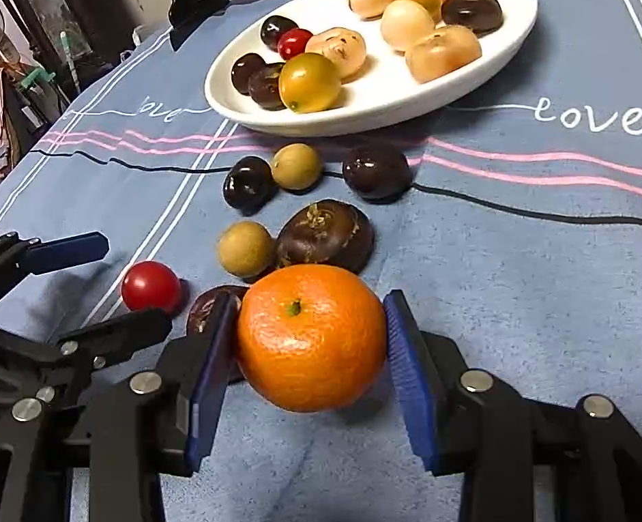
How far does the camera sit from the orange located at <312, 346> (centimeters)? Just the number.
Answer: 10.3
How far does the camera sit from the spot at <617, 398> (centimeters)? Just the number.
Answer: 10.6
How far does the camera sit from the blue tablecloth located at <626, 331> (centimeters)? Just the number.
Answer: 11.7
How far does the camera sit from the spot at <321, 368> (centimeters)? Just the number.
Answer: 10.3
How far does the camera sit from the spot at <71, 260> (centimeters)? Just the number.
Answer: 22.7
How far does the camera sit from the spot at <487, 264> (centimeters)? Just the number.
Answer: 15.7
